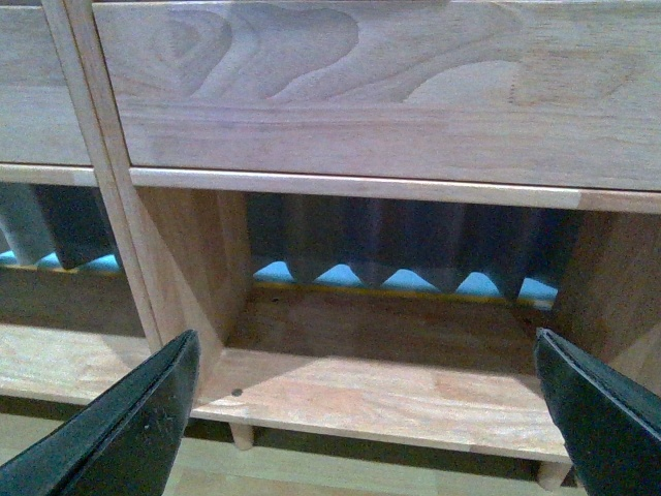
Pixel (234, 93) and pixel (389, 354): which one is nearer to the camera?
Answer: pixel (234, 93)
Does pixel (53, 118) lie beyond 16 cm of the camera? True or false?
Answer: true
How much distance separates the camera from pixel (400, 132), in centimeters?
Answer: 33.3 cm
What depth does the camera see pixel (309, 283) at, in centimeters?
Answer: 85.0 cm
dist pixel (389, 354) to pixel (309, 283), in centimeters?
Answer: 24.8 cm
